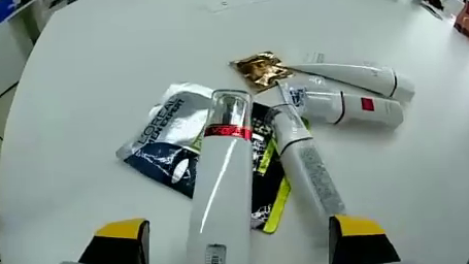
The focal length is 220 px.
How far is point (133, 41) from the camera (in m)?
0.328
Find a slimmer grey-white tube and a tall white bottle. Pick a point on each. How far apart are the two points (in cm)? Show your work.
Slimmer grey-white tube: pixel (305, 161), depth ≈ 16.1 cm
Tall white bottle: pixel (221, 194), depth ≈ 13.5 cm
Gap across the image ≈ 6.5 cm
Depth gap = 16.1 - 13.5 = 2.6 cm
Straight-line distance = √(gap across the image² + depth gap²) = √(6.5² + 2.6²) = 7.0 cm
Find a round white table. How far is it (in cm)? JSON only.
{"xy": [111, 39], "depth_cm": 34.0}
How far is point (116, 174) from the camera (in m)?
0.181
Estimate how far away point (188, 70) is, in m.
0.274
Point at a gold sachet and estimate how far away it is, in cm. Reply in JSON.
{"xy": [261, 68], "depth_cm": 27.3}
